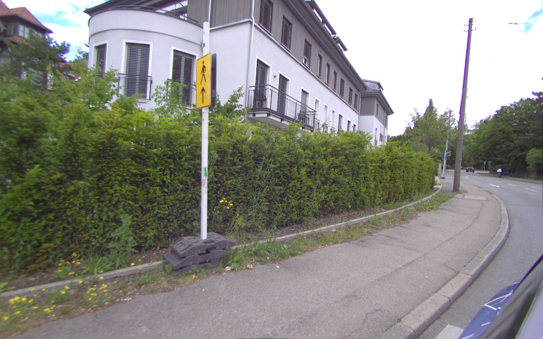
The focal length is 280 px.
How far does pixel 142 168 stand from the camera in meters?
3.86

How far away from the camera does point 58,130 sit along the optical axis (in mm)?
3402

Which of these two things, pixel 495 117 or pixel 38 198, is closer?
pixel 38 198

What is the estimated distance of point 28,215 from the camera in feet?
9.93

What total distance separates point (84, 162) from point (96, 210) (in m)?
0.59

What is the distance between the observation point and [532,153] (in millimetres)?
45381

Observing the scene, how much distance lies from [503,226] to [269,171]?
6097 mm

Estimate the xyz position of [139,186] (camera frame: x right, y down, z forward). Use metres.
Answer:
(-1.77, 0.27, 3.88)

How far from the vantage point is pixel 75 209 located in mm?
3278

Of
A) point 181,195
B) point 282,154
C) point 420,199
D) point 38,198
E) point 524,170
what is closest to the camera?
point 38,198

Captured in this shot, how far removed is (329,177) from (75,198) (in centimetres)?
472

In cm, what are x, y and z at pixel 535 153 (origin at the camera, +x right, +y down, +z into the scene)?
(4244, -195, 4455)

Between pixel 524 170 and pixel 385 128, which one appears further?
pixel 524 170

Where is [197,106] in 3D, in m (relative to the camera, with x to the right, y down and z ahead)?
(-2.42, -1.97, 9.66)

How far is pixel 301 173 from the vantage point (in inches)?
223

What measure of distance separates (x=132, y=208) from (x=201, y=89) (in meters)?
1.80

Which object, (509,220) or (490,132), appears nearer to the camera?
(509,220)

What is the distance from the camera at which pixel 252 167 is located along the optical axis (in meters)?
5.04

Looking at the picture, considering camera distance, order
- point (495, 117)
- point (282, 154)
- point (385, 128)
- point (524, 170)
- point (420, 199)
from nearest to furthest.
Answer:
point (282, 154), point (420, 199), point (385, 128), point (524, 170), point (495, 117)

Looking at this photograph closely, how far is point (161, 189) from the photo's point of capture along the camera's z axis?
402cm

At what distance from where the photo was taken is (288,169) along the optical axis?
18.2 feet

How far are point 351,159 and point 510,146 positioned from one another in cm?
6317

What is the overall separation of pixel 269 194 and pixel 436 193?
36.4ft
